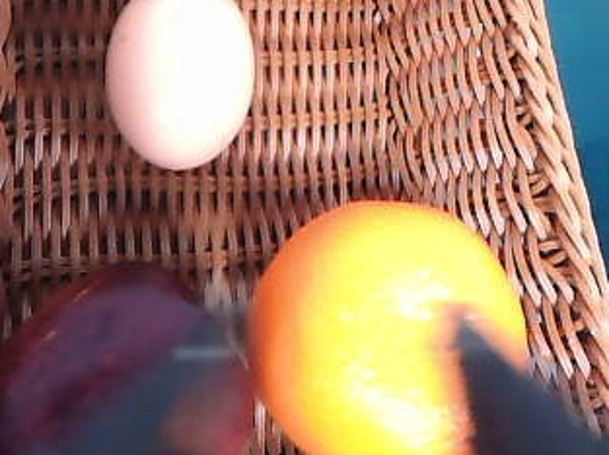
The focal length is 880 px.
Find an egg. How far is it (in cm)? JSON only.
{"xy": [181, 47], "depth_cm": 25.1}
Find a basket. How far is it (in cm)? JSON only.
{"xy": [407, 82], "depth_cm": 31.4}
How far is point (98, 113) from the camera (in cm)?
28.0
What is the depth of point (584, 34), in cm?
37.4
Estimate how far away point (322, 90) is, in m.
0.309
